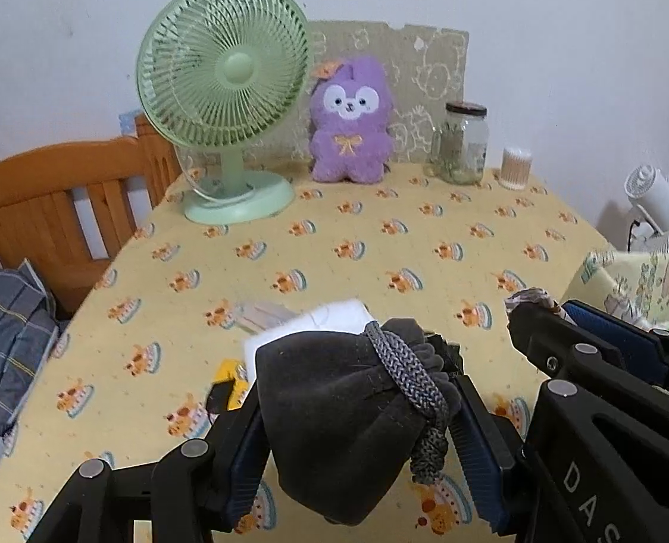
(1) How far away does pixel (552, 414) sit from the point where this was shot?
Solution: 0.059 meters
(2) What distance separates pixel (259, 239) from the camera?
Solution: 0.452 meters
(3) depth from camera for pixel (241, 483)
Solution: 0.073 meters
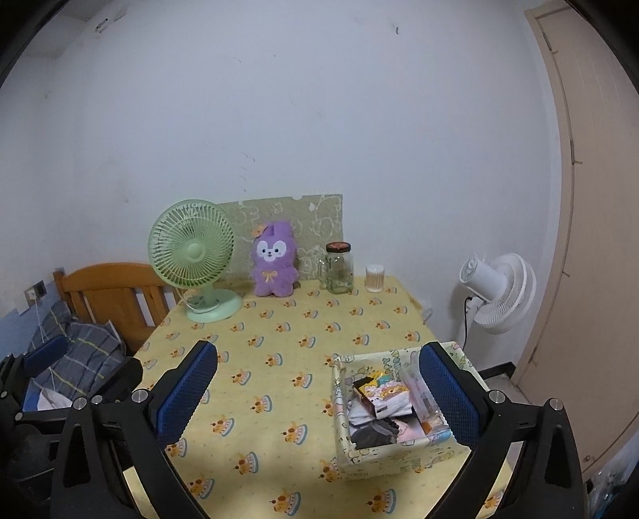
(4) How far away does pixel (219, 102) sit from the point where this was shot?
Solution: 0.603 meters
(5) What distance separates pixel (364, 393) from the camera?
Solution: 0.295 meters
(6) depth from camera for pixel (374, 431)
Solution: 0.258 meters
